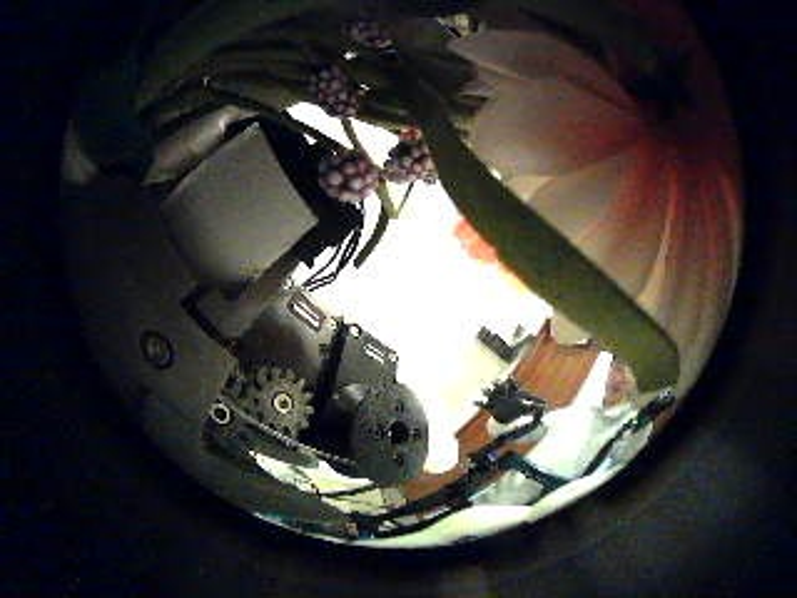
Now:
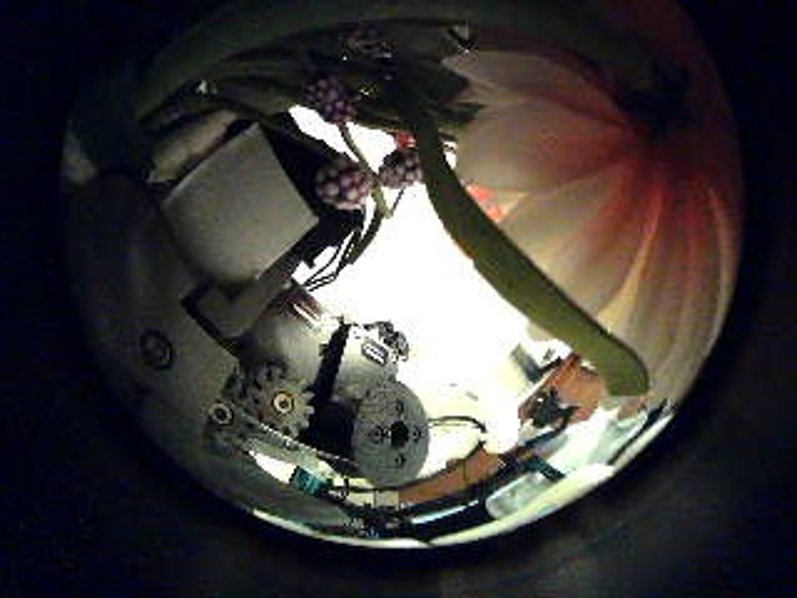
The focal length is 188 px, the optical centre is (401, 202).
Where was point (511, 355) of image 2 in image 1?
[477, 338]
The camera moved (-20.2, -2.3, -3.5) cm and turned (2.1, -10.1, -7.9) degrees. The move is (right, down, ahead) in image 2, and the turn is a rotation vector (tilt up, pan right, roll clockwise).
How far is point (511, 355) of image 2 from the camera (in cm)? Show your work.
Same point in image 1: (477, 338)
Lens distortion: too large to triangulate
Depth ≈ 98.4 cm
